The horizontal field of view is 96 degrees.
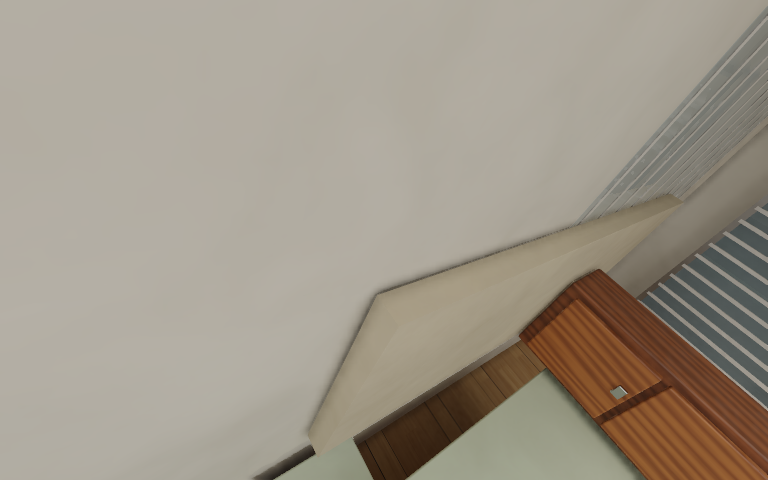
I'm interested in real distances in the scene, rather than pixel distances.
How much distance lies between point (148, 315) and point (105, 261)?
10.7 cm

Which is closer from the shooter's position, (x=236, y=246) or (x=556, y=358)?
(x=236, y=246)

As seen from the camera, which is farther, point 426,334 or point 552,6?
point 426,334

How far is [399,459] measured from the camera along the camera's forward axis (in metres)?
2.15

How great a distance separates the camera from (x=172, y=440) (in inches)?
26.83

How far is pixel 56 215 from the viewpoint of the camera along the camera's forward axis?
281 mm

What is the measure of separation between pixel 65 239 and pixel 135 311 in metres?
0.13

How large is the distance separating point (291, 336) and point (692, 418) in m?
1.57

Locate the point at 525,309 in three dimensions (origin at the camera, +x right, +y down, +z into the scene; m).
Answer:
(0.587, 0.288, 1.438)

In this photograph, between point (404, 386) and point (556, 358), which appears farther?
point (556, 358)

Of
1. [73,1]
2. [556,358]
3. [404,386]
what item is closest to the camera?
[73,1]

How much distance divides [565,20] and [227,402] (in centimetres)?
86.4

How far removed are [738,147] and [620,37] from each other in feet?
8.58

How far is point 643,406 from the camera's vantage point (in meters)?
1.43

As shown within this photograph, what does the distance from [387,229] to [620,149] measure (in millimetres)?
788

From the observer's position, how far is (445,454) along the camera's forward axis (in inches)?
52.66

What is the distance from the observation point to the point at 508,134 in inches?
22.79

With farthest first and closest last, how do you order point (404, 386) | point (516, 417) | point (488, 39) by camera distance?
point (516, 417)
point (404, 386)
point (488, 39)

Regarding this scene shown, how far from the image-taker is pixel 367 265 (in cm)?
62.4

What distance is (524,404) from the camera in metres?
1.62

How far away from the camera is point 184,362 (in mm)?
521

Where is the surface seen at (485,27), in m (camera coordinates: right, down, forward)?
(0.115, -0.240, 0.392)

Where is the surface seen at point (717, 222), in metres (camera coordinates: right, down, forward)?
(2.438, -0.128, 2.537)
